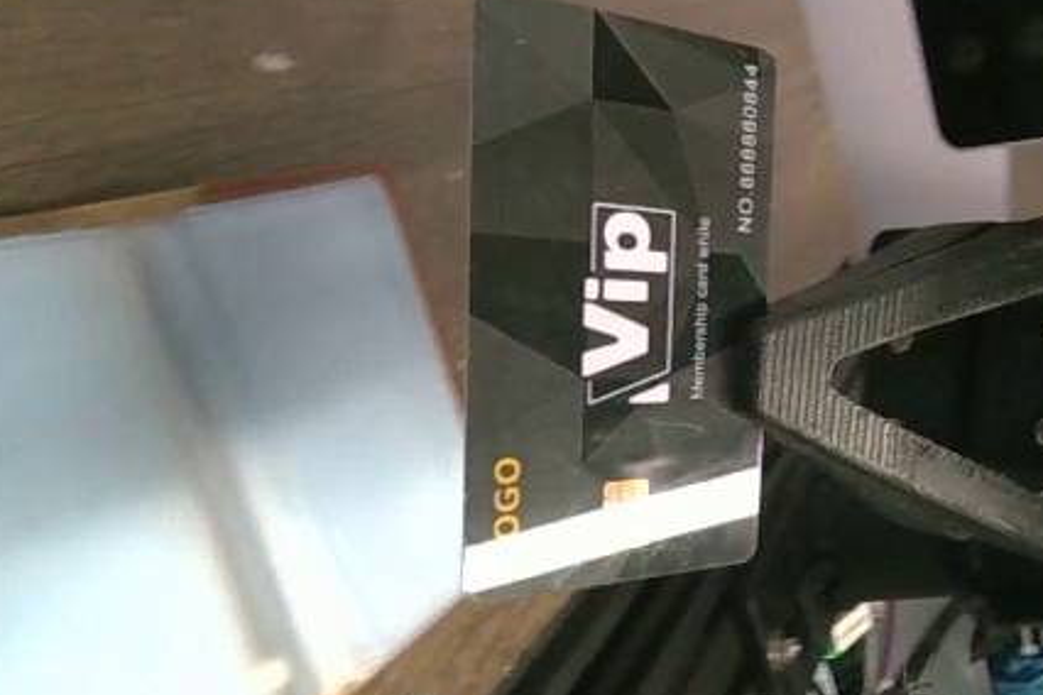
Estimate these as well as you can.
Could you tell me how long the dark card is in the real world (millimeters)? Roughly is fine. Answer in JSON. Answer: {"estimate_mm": 81}
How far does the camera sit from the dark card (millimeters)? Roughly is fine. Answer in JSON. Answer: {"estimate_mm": 139}
